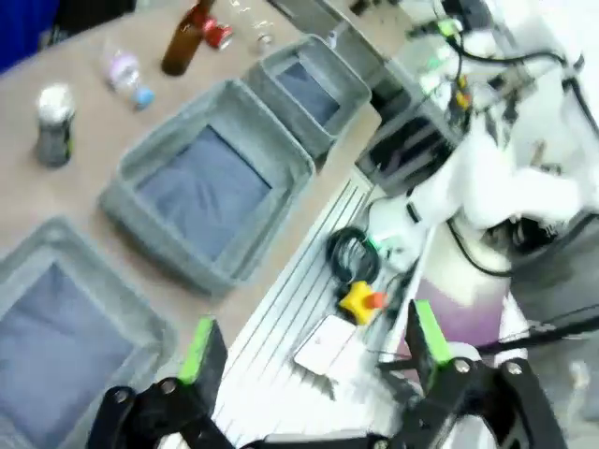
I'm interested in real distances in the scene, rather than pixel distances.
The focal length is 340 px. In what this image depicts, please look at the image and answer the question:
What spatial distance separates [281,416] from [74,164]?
58.0cm

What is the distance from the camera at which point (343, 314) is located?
0.780 m

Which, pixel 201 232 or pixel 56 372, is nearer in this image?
pixel 56 372

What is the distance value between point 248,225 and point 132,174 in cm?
21.1

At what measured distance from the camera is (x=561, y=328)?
37.8 cm

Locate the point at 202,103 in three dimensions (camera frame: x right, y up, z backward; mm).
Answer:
(-142, 185, -461)

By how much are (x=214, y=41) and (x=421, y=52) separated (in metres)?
1.751

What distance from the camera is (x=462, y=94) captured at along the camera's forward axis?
1.877 metres

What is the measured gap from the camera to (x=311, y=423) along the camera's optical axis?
0.624 metres

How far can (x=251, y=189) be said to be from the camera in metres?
0.581

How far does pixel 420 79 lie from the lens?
1641mm

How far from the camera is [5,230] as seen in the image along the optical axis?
326 millimetres

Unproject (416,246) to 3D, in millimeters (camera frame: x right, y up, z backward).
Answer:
(324, -47, -906)

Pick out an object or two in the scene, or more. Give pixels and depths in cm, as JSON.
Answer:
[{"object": "black can", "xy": [54, 123], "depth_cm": 30.6}]

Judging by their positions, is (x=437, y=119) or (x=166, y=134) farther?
(x=437, y=119)

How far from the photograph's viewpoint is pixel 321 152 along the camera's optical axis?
652 mm

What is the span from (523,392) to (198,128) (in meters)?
0.546

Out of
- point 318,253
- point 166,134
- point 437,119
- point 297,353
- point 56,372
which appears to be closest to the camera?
point 56,372
